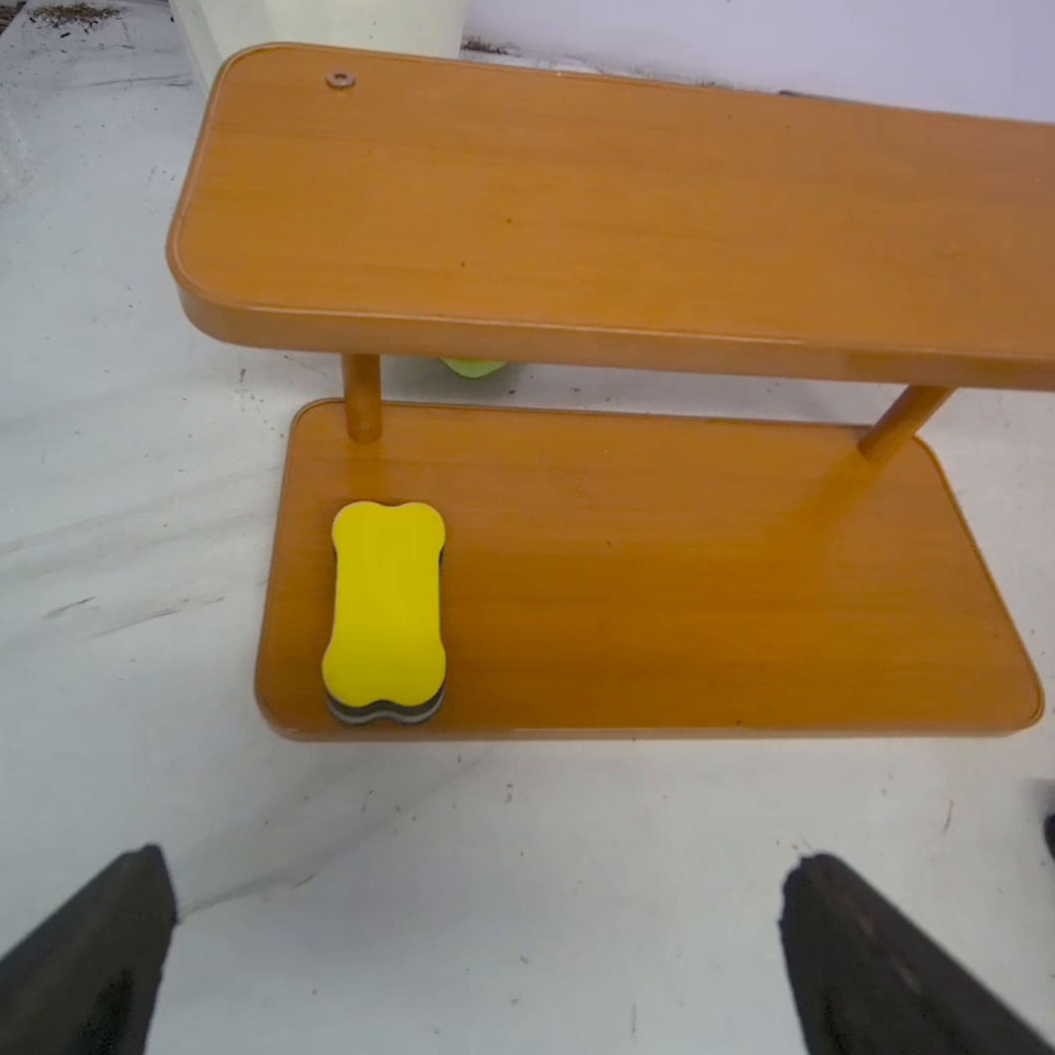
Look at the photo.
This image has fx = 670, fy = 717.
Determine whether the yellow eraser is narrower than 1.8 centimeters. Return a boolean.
false

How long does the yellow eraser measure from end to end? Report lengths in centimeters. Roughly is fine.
7

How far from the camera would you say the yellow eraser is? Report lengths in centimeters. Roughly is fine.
22

